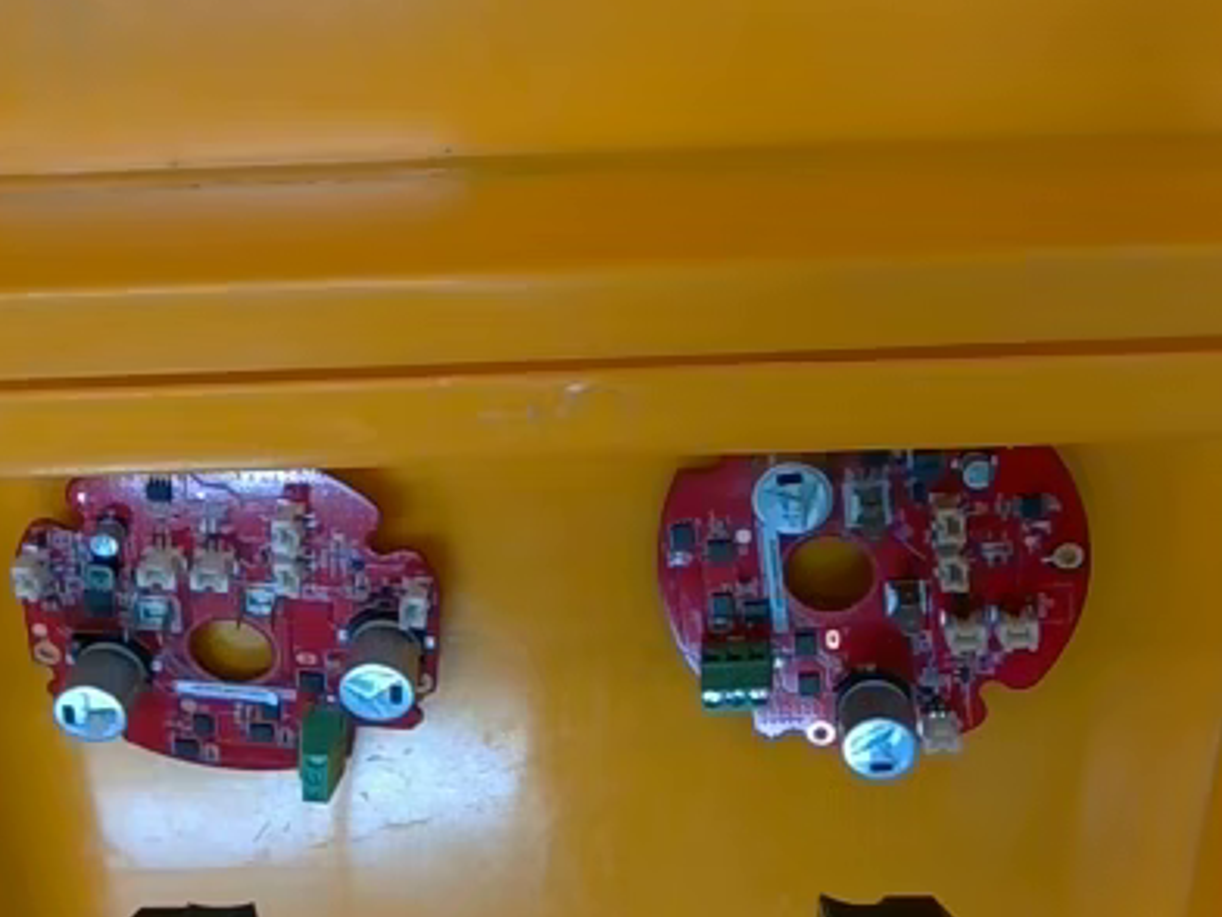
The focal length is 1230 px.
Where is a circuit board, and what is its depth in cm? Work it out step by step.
Location: (226, 619)
Endpoints: (26, 620), (437, 620)
Apparent size = 437 - 26 = 411 px
Physical size ~ 9.1 cm
Distance = focal length * physical size / apparent size = 1230 * 9.1 / 411 = 27.2 cm
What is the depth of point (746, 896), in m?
0.307
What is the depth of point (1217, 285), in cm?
18.6
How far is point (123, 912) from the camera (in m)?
0.311
